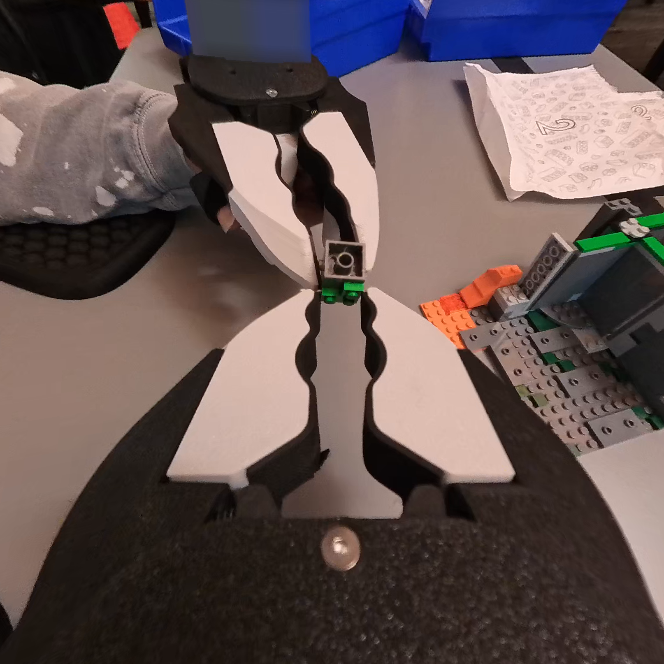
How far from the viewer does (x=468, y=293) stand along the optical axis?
9.81 inches

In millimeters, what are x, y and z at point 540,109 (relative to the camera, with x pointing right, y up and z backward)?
(262, 278, -391)

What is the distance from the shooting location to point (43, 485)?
0.662ft

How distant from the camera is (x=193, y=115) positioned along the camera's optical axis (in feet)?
0.505

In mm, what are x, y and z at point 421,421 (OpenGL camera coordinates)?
(20, -20, -74)

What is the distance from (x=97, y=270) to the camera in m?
0.262

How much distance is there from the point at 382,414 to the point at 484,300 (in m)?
0.202

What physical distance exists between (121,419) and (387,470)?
0.208 metres

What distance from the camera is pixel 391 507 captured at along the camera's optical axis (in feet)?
0.626

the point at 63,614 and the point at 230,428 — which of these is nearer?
the point at 63,614

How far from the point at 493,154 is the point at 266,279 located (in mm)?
278

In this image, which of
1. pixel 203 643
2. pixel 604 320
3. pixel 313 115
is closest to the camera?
pixel 203 643

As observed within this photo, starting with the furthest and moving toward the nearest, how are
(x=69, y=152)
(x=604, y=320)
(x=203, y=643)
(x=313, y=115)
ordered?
(x=69, y=152), (x=604, y=320), (x=313, y=115), (x=203, y=643)

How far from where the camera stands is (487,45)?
1.510 feet

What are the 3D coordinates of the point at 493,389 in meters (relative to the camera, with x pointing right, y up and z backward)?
(0.040, -0.014, -0.081)

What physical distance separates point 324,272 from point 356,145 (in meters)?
0.083

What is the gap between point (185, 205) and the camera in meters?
0.294

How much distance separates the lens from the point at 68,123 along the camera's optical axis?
0.242m

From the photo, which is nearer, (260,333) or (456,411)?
(456,411)

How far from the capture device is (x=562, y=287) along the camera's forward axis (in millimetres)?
220

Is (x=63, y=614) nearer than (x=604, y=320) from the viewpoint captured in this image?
Yes

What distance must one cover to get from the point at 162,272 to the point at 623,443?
0.353 metres

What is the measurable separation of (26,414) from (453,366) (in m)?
0.268
